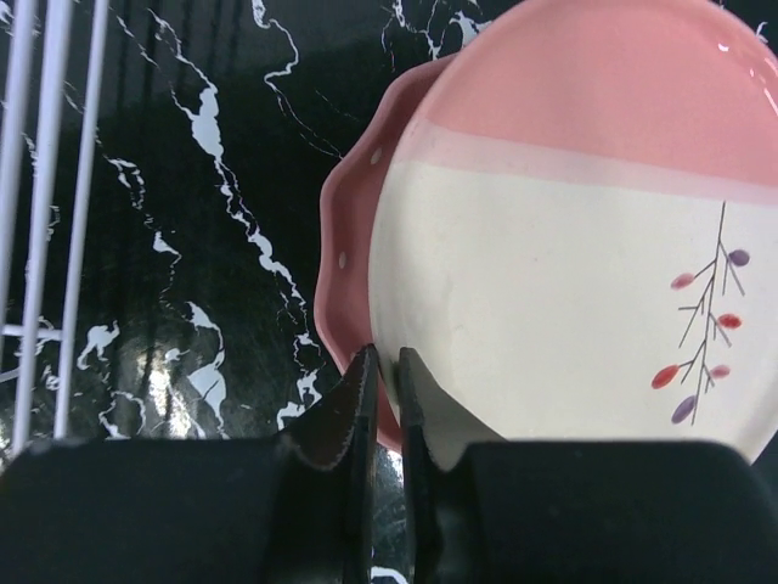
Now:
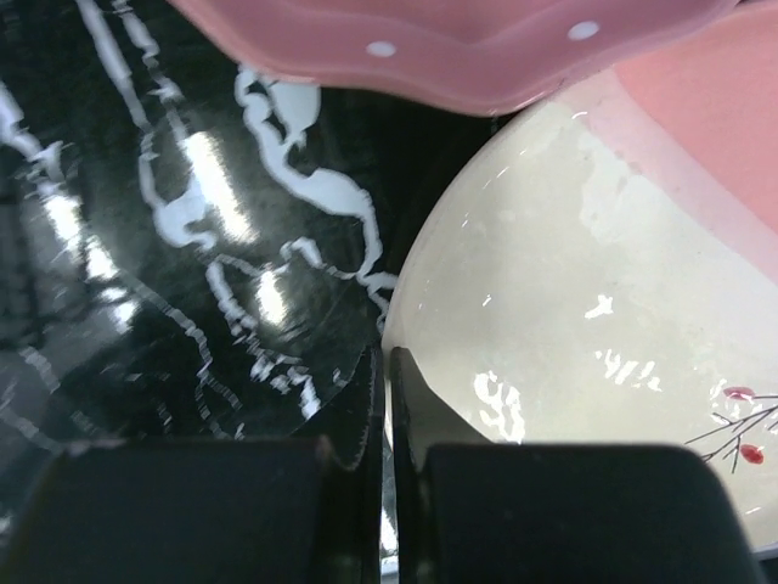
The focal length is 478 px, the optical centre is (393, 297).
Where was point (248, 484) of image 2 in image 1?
on the gripper
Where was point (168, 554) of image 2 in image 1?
on the gripper
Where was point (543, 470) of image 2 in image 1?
on the gripper
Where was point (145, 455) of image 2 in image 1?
on the gripper
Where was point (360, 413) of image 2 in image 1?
on the gripper
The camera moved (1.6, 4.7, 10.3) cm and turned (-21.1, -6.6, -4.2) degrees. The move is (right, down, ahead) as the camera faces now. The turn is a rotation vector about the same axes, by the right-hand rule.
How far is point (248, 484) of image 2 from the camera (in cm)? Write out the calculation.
Same point in image 1: it moves with the camera, so can't triangulate
Estimated depth ≈ 3.2 cm
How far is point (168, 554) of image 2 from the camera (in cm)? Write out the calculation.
Same point in image 1: it moves with the camera, so can't triangulate
Estimated depth ≈ 2.9 cm
